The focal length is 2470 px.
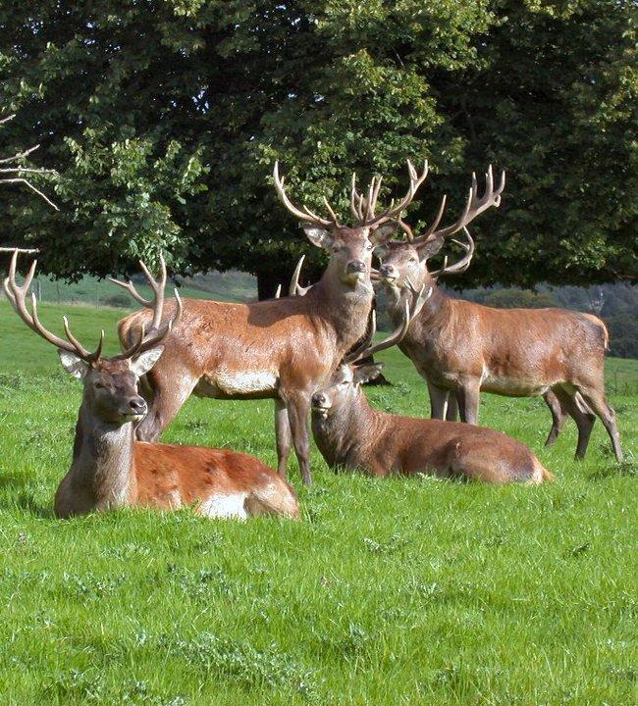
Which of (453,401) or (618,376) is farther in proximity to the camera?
(618,376)

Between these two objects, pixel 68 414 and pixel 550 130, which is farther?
pixel 550 130

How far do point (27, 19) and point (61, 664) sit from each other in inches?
1310

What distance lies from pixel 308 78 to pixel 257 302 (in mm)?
20196

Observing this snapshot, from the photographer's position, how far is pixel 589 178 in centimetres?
3969

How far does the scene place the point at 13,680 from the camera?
9.12 m

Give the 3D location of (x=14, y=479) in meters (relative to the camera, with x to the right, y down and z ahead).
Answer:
(-2.11, 0.88, 17.09)

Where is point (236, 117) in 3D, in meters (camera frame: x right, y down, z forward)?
(-1.37, -3.89, 40.72)

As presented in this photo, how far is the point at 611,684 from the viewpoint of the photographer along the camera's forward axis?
936 cm

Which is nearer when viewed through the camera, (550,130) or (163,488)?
(163,488)

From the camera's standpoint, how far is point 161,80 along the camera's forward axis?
137 ft

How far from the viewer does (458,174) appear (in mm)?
40062

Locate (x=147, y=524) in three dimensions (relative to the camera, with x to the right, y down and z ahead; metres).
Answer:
(-0.99, 0.99, 14.26)

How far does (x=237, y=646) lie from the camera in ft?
32.6

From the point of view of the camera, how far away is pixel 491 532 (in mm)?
14883

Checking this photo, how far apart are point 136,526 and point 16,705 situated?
549 cm

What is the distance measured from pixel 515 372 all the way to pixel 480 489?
6953 millimetres

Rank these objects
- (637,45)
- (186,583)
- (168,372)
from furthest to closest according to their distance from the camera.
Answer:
(637,45) > (168,372) > (186,583)

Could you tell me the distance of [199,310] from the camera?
772 inches

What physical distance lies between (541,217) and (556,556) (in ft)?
85.6

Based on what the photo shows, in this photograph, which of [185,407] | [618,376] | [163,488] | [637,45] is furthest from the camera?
[618,376]

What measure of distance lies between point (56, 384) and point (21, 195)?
14.8 ft

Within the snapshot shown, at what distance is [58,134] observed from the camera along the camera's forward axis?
41031mm
